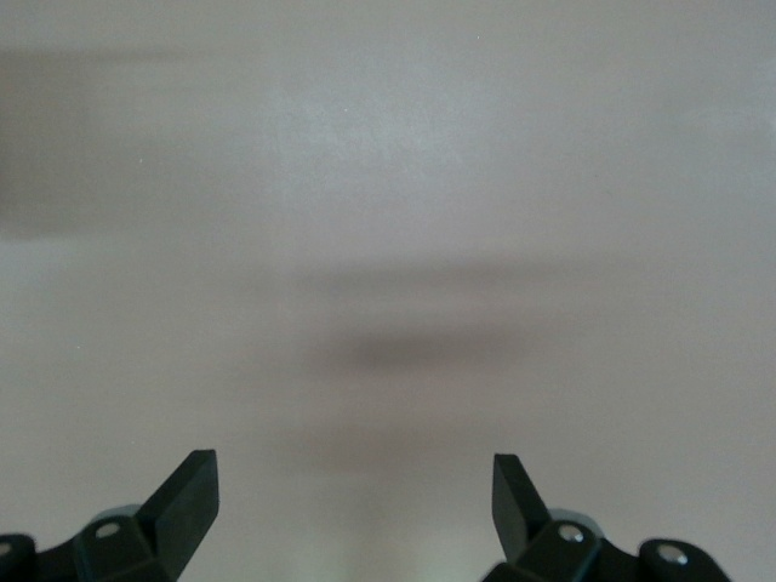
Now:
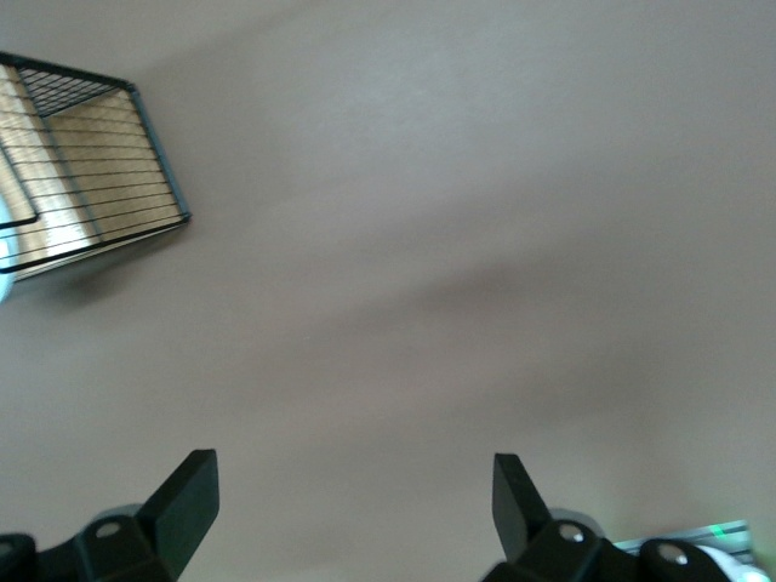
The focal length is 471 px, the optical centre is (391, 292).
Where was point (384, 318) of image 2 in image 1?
[154, 350]
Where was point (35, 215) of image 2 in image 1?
out of view
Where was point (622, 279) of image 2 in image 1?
[369, 375]
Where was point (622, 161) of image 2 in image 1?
[388, 276]
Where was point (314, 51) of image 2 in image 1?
[149, 97]
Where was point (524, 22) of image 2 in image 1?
[333, 138]
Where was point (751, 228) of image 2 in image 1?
[477, 362]
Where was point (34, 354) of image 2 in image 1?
out of view
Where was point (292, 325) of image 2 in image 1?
[64, 332]
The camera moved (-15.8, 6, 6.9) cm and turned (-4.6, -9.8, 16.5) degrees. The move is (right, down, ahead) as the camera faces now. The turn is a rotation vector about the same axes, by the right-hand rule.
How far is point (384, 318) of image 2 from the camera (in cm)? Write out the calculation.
Same point in image 1: (154, 350)
Lens distortion: small
Without the rotation = (154, 350) rotated by (4.6, 9.8, -16.5) degrees = (267, 359)
Shift in x = 267 - 384 = -117 px
Pixels from centre = 267 - 391 = -124 px
Depth = (focal length * move right - pixels from centre * move ahead) / shift = (471 * (-15.8) - (-124) * 6.9) / (-117) = (-7441.8 - (-855.6)) / (-117) = -6586.2 / (-117) = 56.3 cm
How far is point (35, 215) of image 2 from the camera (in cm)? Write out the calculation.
Same point in image 1: out of view, so can't triangulate
Depth: about 34.4 cm
